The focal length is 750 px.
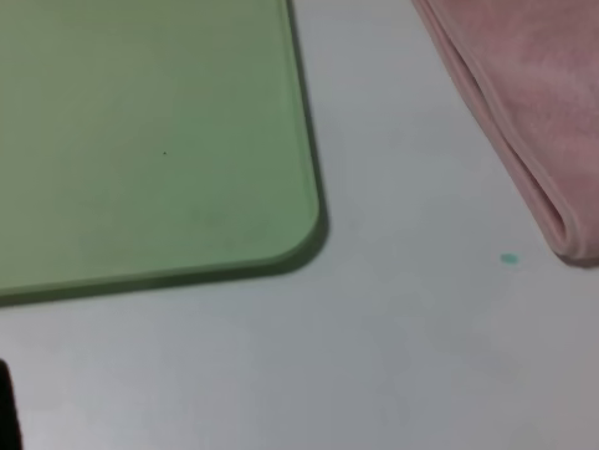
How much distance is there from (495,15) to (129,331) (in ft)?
0.97

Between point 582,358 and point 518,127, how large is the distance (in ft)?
0.45

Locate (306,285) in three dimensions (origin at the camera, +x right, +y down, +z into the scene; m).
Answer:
(0.004, 0.032, 0.400)

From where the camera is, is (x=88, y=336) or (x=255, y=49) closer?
(x=88, y=336)

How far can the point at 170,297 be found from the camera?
1.305 feet

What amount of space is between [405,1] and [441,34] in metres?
0.05

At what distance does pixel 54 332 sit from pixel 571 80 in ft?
1.06

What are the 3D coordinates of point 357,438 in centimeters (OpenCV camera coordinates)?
(2.7, 9.9, 35.6)

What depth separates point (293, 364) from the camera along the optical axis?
14.79 inches

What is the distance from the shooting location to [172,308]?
0.39m

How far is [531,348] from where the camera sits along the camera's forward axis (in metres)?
0.38

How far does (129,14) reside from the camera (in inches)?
20.25

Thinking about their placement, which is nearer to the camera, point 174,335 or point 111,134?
point 174,335

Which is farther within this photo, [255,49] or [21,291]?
[255,49]

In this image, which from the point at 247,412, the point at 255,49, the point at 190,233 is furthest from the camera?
the point at 255,49

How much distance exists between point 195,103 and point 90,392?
189 millimetres

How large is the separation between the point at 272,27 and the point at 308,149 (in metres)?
0.11

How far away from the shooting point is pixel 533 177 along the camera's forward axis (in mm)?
422

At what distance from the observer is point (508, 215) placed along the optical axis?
0.42 m

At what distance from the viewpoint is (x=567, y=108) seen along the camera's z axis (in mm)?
440

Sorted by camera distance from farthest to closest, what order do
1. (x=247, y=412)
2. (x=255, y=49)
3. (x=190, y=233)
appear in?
(x=255, y=49)
(x=190, y=233)
(x=247, y=412)

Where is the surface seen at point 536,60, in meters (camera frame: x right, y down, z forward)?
(0.141, -0.098, 0.453)

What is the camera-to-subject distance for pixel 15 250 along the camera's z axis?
414 mm
